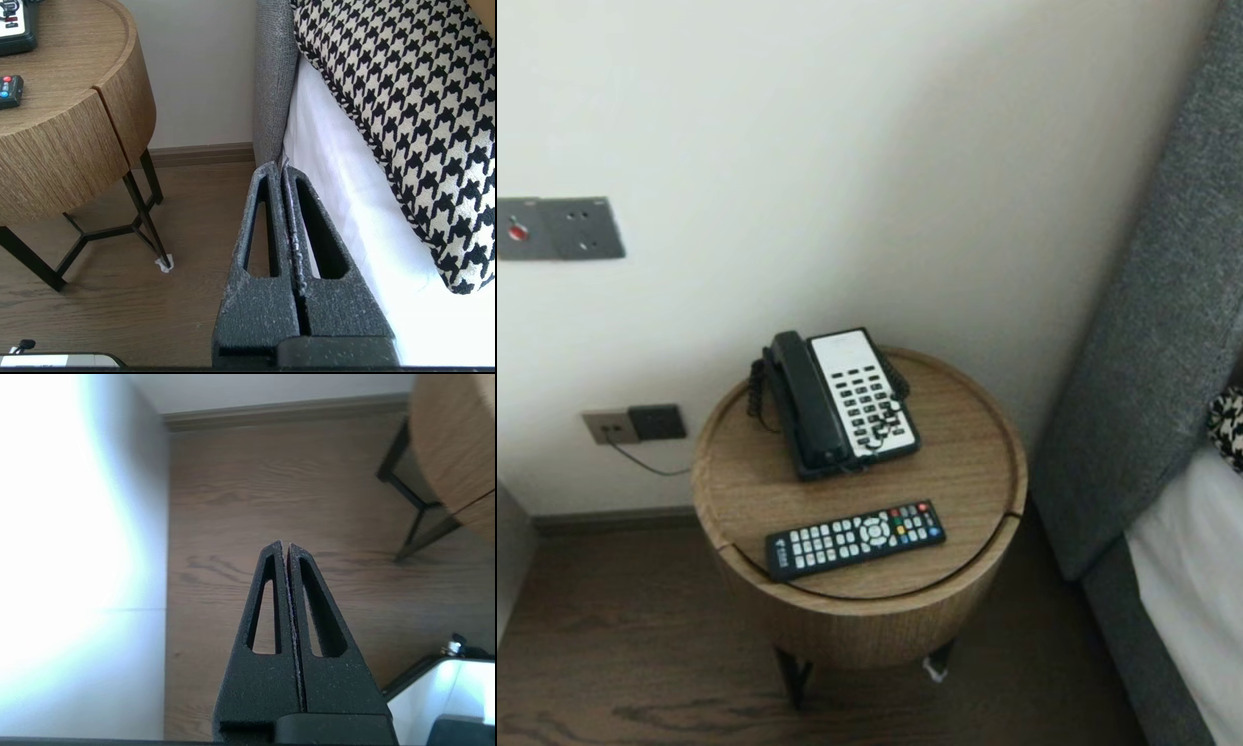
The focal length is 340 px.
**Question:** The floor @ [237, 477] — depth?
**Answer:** 92.2 cm

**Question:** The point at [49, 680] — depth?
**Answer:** 48.8 cm

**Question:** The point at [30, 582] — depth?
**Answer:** 46.1 cm

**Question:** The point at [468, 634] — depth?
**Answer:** 75.2 cm

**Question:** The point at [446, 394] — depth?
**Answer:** 32.2 cm

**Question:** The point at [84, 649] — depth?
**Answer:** 56.8 cm

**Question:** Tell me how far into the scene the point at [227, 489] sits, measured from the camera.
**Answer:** 92.1 cm

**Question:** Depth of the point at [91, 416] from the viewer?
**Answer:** 61.0 cm

